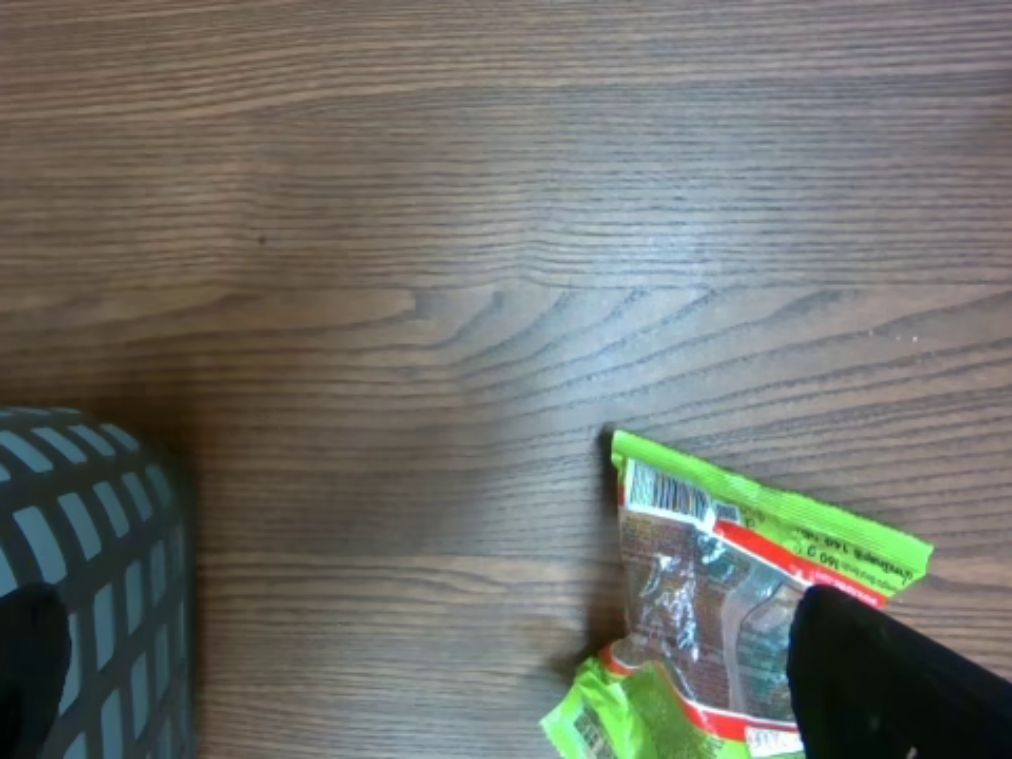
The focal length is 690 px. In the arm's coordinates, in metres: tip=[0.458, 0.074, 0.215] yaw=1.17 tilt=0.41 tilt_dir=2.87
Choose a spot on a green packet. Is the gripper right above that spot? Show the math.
Green packet: at (732, 540)
Going straight down, the gripper lands at: (444, 432)
Error right in the picture ≈ 0.117 m
Error up in the picture ≈ -0.037 m
Picture right, in the arm's axes = (cos(yaw), sin(yaw)) = (cos(1.17), sin(1.17)) = (0.390, 0.921)
Picture up, in the arm's axes = (-sin(yaw), cos(yaw)) = (-0.921, 0.390)
Move = error right × picture right + error up × picture up = 0.117 × (0.390, 0.921) + (-0.037) × (-0.921, 0.390) = (0.080, 0.093) m
Goal = tip + move = (0.458, 0.074) + (0.080, 0.093) = (0.538, 0.167) m
Distance to move = √(0.080² + 0.093²) = 0.123 m
Lined up (within 0.02 m)? 0.123 ≥ 0.02, so no
